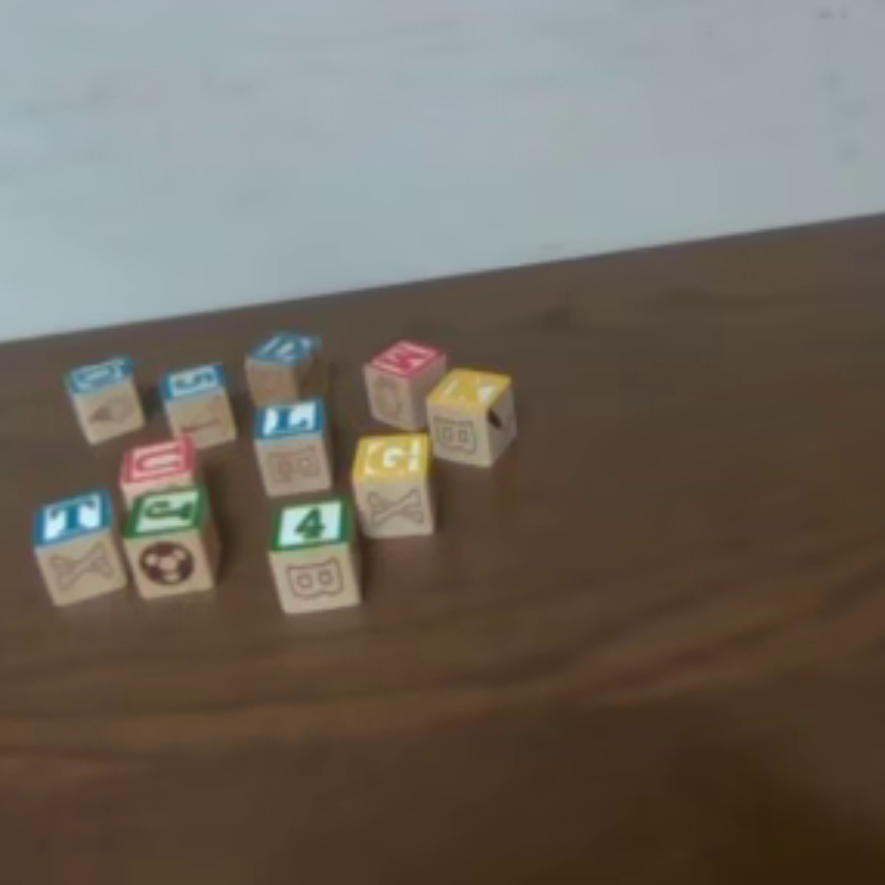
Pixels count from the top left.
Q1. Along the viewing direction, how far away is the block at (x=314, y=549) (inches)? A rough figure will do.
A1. The depth is 15 in.

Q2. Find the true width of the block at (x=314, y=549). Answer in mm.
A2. Maybe 31 mm.

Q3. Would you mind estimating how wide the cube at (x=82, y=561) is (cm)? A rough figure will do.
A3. 3 cm

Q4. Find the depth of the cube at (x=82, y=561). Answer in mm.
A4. It's 397 mm away.

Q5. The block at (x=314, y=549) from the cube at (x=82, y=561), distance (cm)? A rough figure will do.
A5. approx 10 cm

